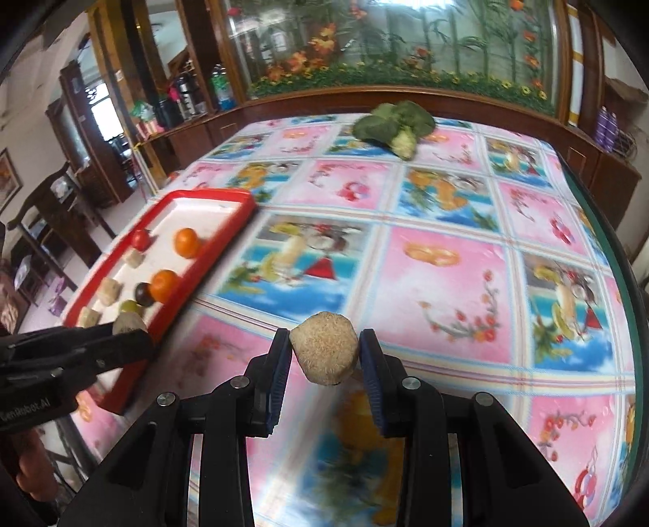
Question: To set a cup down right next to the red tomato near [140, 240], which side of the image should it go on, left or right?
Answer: left

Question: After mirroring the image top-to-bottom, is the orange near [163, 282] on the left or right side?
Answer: left

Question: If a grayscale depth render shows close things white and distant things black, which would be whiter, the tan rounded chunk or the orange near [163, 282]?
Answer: the tan rounded chunk

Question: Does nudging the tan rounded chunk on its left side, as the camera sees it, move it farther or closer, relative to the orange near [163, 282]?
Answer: farther

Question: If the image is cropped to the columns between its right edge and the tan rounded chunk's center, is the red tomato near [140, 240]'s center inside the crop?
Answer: no

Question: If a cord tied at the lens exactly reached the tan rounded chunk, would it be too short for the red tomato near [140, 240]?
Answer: yes

